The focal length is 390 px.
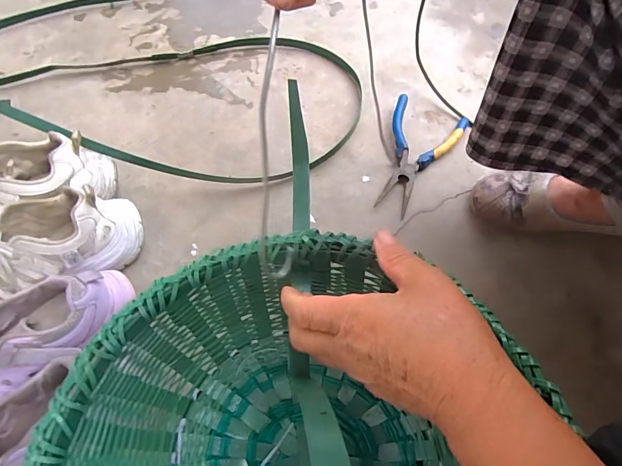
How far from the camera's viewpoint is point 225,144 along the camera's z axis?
56.6cm

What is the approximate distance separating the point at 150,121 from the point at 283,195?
0.813 feet

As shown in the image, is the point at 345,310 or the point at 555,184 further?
the point at 555,184

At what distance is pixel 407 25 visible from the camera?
668 millimetres

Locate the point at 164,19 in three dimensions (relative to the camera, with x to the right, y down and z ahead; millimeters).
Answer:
(-266, -388, 712)

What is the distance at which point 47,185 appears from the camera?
1.510ft

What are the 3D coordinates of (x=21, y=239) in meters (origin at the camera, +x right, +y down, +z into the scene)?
(-0.296, 0.007, 0.400)

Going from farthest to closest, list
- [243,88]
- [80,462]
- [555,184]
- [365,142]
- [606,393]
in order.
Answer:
[243,88], [365,142], [555,184], [606,393], [80,462]

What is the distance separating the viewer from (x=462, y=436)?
0.625 feet

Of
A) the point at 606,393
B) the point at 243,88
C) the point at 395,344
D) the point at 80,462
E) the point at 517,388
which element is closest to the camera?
the point at 517,388

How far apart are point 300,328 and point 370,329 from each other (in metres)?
0.05

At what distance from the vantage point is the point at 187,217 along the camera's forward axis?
51.6 centimetres

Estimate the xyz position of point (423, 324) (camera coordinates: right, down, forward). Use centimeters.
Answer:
(6.1, 4.9, 21.0)

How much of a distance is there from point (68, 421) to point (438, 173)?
47.0 cm

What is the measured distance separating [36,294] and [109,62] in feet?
1.43

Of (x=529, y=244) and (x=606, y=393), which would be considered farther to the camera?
(x=529, y=244)

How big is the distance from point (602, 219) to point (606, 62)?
216 millimetres

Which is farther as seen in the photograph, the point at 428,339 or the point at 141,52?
the point at 141,52

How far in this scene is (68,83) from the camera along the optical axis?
63.7 centimetres

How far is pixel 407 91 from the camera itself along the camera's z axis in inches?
23.70

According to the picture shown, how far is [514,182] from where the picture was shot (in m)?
0.47

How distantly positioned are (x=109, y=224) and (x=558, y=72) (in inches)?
18.43

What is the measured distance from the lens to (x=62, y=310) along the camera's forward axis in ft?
1.41
